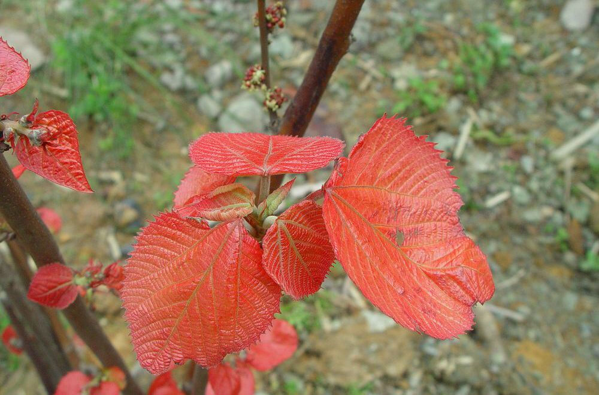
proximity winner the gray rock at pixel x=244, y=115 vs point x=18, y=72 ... point x=18, y=72
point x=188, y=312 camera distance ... 37.2 cm
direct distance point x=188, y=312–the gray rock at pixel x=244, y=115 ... 45.4 cm
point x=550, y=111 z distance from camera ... 81.3 cm
